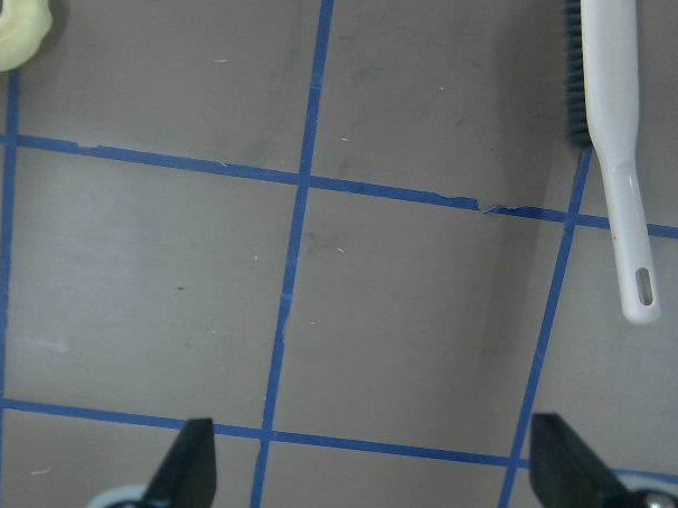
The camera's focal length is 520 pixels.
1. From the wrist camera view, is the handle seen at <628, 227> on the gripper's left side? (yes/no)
no
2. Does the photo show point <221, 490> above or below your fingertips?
below
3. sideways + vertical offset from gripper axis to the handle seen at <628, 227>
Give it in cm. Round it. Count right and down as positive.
[21, -4]
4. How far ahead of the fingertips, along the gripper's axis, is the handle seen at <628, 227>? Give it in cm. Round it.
23
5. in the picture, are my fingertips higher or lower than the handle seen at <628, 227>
lower
